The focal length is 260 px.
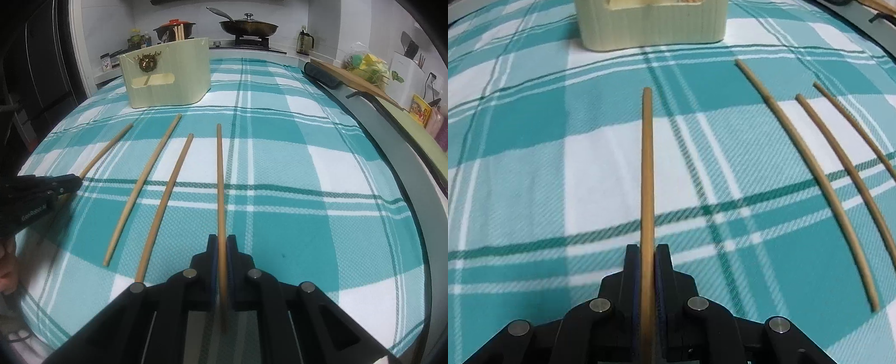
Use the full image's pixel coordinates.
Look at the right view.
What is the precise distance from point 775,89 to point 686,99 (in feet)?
0.27

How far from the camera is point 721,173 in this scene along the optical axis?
6.18 inches

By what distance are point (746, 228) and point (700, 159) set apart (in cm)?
5.1

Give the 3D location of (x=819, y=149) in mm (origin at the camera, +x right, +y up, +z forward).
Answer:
(110, 24, 172)

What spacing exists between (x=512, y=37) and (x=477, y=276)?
0.34m

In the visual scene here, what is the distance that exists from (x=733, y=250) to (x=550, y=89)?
0.20 m

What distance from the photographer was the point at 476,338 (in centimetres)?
9.2

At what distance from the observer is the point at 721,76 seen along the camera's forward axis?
0.22 metres

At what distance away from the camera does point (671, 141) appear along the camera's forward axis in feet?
0.56

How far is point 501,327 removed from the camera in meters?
0.10

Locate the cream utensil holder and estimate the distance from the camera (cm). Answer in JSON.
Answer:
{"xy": [650, 13], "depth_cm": 21.6}

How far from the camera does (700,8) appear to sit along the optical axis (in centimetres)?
21.8

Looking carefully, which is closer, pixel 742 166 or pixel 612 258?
pixel 612 258

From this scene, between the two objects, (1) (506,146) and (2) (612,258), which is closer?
(2) (612,258)

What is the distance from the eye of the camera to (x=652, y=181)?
15.1cm

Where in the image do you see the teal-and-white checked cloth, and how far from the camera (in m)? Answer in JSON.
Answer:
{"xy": [475, 181], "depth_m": 0.149}

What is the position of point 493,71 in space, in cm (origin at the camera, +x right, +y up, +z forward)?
(-20.4, 13.1, 23.5)

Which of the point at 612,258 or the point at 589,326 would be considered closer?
the point at 589,326

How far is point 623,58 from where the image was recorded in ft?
0.76
